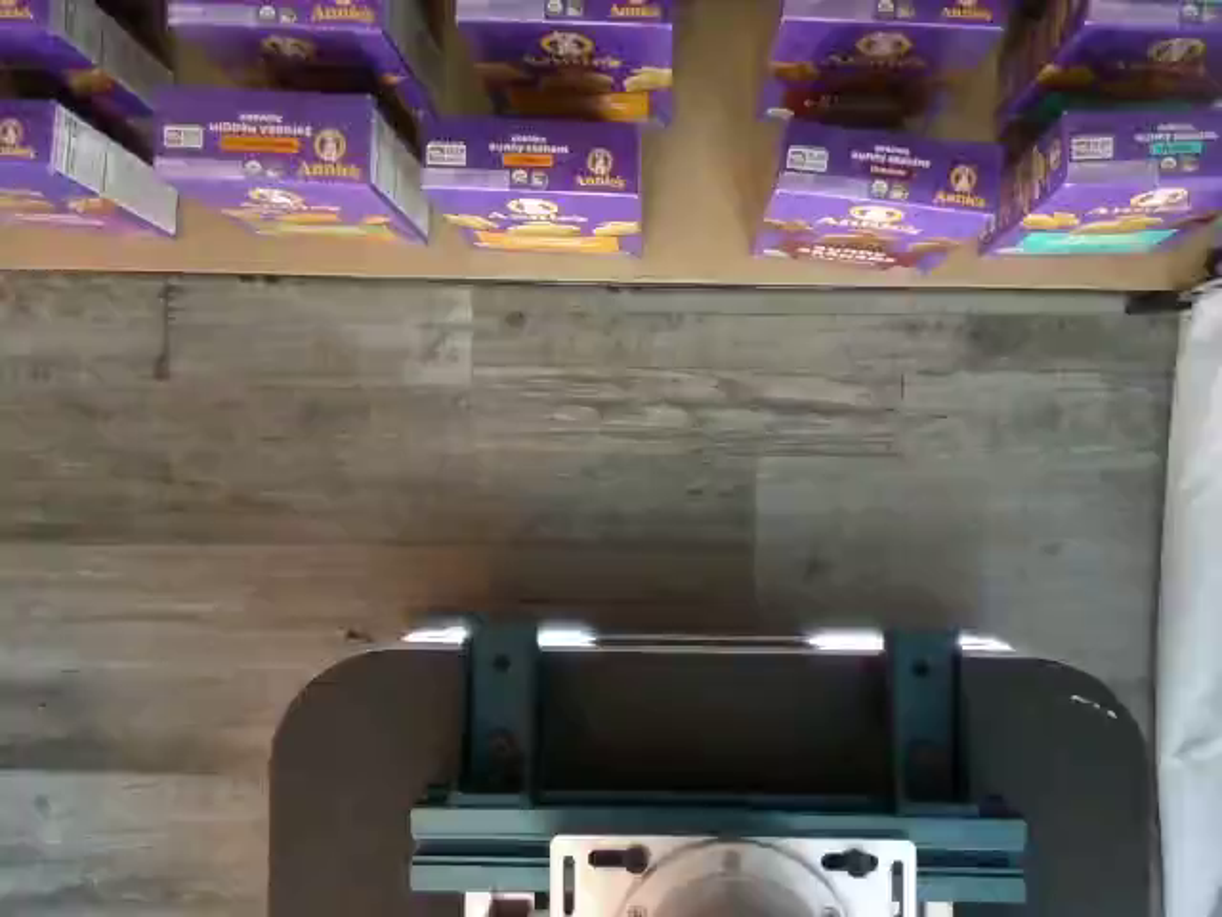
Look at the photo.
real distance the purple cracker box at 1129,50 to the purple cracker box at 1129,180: 5 inches
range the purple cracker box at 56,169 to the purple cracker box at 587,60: 14 inches
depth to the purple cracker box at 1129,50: 31 inches
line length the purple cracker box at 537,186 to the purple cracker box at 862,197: 8 inches
